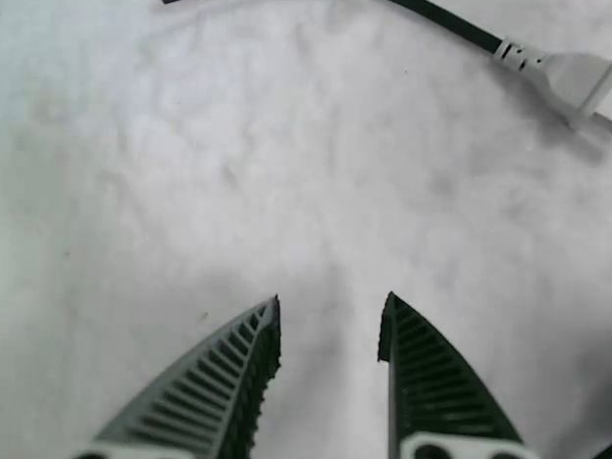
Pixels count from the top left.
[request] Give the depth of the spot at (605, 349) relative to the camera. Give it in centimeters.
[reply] Around 12.6 centimeters.
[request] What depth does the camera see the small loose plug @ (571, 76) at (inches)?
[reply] About 5.2 inches.
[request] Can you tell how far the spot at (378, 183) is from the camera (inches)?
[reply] Approximately 5.2 inches.
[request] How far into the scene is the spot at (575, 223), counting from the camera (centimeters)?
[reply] About 13.0 centimeters from the camera.
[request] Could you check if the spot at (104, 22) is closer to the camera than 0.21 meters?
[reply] Yes
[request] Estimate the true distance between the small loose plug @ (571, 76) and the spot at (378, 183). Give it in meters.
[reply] I'd say 0.064 meters.
